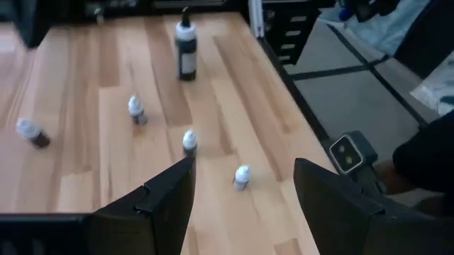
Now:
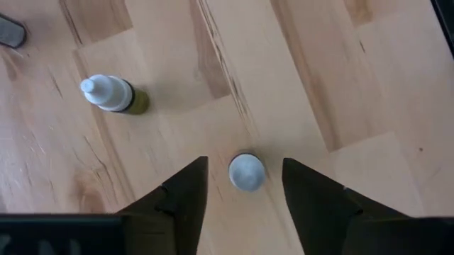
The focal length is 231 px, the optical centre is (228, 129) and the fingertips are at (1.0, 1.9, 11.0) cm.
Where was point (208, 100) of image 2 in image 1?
[223, 155]
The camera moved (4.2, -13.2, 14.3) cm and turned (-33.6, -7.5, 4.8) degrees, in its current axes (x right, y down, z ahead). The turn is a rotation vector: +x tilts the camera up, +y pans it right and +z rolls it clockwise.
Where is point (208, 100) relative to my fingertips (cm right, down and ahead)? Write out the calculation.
Match in image 1: (223, 155)
Lens distortion: small
Without the rotation = (223, 155) rotated by (33.6, 7.5, -4.8) degrees = (252, 9)
Parallax in y = 9 − 100 = -91 px
Pixels from centre = 9 − 129 = -120 px
Depth = (focal length × move down − pixels from centre × move ahead) ÷ parallax = (231 × (-13.2) − (-120) × 14.3) ÷ (-91) = (-3049.2 − (-1716)) ÷ (-91) = -1333.2 ÷ (-91) = 14.7 cm
Right of the camera = (x − centre x) × depth ÷ focal length = (208 − 228) × 14.7 ÷ 231 = -1.3 cm
Down from the camera = (y − centre y) × depth ÷ focal length = (100 − 129) × 14.7 ÷ 231 = -1.8 cm
From the fingertips = (right, down, depth) − fingertips = (-1.3, -1.8, 14.7) − (1.0, 1.9, 11.0) = (-2.3, -3.7, 3.7) cm
Between the fingers? no
